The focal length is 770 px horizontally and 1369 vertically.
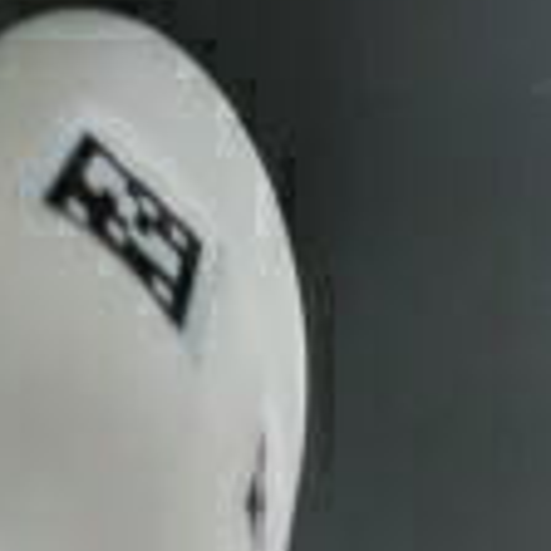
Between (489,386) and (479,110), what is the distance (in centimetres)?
3.3

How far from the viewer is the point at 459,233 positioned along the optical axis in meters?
0.16

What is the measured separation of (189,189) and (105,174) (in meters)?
0.02

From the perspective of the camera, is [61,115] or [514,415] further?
[514,415]

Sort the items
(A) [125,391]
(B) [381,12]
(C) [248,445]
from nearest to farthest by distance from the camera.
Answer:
1. (A) [125,391]
2. (C) [248,445]
3. (B) [381,12]

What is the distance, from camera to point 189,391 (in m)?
0.09

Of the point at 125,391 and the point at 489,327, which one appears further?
the point at 489,327

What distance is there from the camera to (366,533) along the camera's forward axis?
6.69 inches

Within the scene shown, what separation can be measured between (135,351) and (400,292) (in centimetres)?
8.6

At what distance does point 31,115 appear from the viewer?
0.11m

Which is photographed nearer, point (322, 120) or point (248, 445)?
point (248, 445)

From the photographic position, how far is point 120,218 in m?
0.10

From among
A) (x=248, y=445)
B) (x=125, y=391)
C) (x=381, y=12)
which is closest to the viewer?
(x=125, y=391)

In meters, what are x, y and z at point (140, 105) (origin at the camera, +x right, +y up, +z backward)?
(-0.021, 0.015, -0.121)

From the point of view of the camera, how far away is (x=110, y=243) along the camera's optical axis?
9.5 centimetres

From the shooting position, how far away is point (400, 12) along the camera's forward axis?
0.509 ft

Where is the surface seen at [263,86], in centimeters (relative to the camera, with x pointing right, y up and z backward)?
(-0.2, 2.2, -15.7)

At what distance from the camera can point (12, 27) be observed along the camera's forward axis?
155 mm

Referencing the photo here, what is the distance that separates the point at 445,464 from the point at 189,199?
0.08 metres

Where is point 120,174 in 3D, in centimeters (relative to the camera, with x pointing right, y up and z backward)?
(-2.1, 0.8, -10.5)

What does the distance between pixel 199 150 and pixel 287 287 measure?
28mm

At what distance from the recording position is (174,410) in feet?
0.29
